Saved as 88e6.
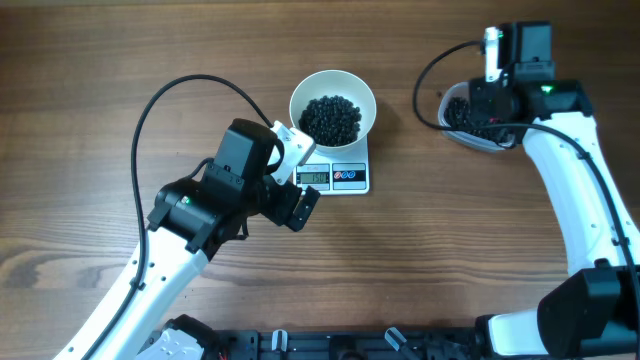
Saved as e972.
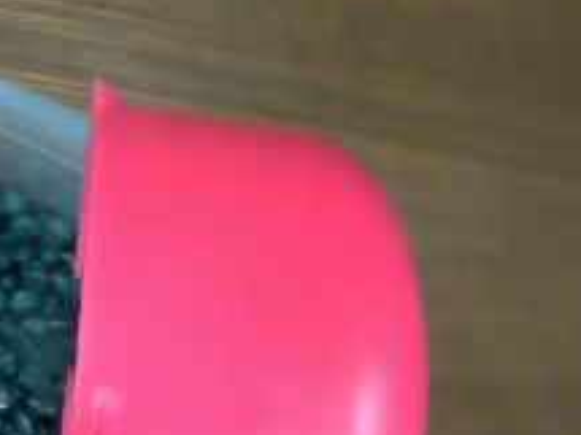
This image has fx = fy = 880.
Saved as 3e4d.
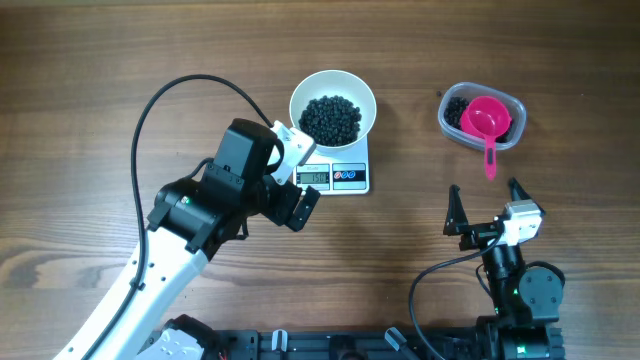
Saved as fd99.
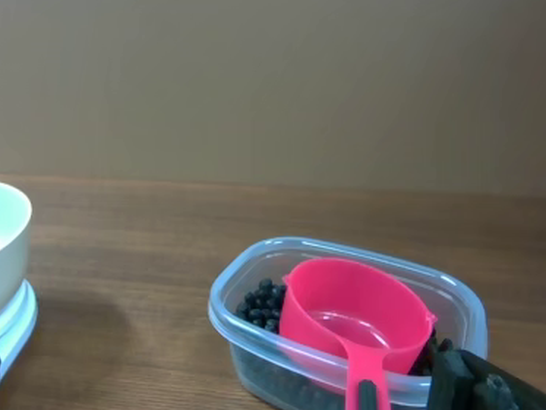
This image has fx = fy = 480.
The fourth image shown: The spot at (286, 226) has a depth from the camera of 540 millimetres.
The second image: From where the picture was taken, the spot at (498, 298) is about 364 millimetres away.
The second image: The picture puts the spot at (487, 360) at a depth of 359 millimetres.
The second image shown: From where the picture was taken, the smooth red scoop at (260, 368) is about 120 millimetres away.
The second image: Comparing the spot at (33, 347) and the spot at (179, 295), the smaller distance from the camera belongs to the spot at (179, 295).
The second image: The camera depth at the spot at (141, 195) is 125 millimetres.
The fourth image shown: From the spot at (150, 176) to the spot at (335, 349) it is 443 millimetres.
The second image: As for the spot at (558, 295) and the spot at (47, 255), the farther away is the spot at (558, 295).
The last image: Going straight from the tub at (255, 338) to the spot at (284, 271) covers 98 millimetres.
